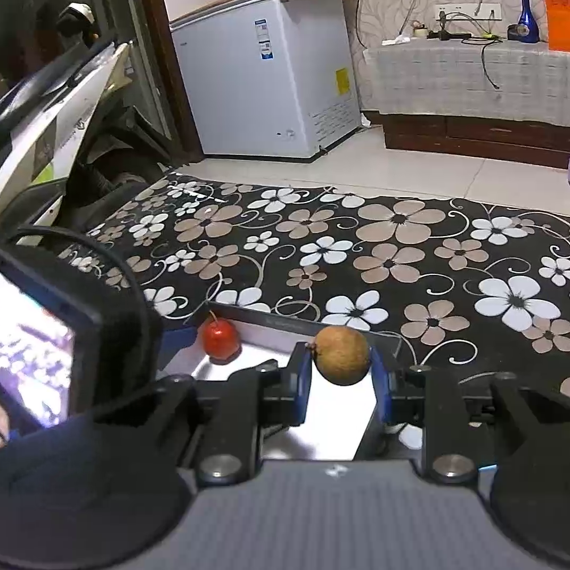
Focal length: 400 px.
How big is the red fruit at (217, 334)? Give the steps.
True size ≈ 3.6 cm
Opposite edges: (210, 320), (229, 358)
Size in the image = sqrt((229 - 210)^2 + (358 - 320)^2) = 42 px
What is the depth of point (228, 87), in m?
1.869
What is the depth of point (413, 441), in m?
0.232
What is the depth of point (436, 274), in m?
0.370
